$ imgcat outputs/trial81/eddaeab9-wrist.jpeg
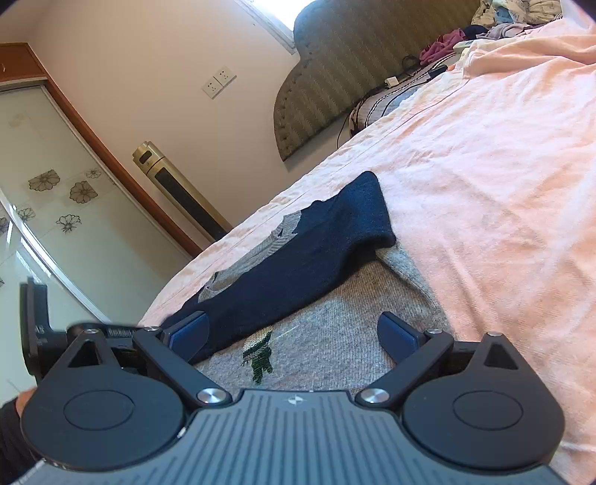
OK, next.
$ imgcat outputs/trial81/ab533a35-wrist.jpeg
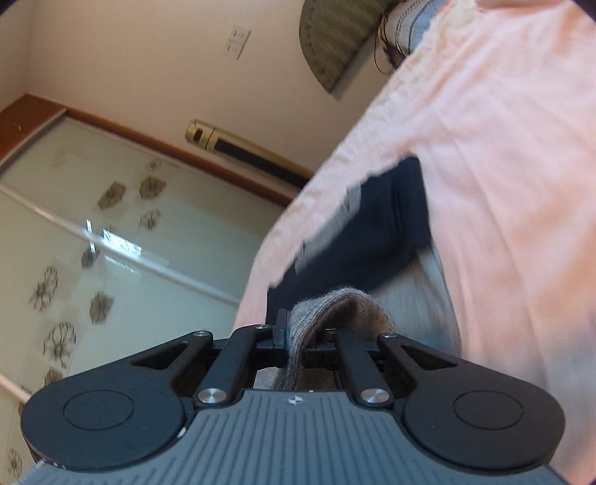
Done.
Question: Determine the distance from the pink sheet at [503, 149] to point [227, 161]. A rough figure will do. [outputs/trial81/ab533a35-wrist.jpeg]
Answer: Estimated: 63 inches.

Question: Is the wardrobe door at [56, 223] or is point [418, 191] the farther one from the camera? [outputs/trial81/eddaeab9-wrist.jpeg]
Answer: The wardrobe door at [56, 223] is further away.

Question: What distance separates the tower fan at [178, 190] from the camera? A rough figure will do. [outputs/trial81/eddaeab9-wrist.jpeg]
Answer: About 47 inches.

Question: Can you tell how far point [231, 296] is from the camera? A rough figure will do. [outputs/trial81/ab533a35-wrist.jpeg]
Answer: Point [231, 296] sits about 48 inches away.

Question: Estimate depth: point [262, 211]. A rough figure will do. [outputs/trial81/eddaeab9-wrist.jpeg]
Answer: About 24 inches.

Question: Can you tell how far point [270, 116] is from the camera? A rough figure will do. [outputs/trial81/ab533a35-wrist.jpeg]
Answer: Close to 52 inches.

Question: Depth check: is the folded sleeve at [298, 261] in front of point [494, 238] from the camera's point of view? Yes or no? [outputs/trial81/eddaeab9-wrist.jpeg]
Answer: no

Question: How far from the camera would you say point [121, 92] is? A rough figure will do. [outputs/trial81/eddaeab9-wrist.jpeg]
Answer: 45 inches.

